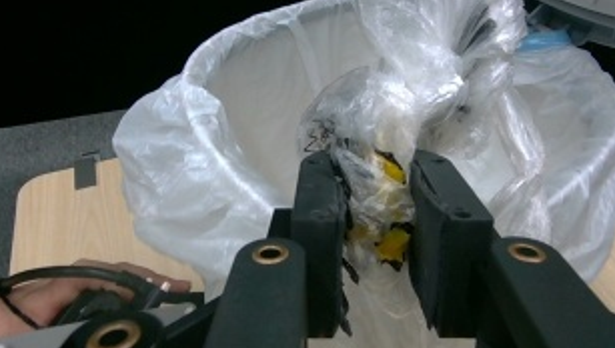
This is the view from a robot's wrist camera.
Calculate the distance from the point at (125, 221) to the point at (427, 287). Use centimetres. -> Around 41.6 cm
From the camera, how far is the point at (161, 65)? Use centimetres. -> Around 115.5 cm
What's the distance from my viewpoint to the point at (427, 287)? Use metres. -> Around 0.084 m
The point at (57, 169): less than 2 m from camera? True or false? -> True
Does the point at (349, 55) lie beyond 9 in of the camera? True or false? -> True
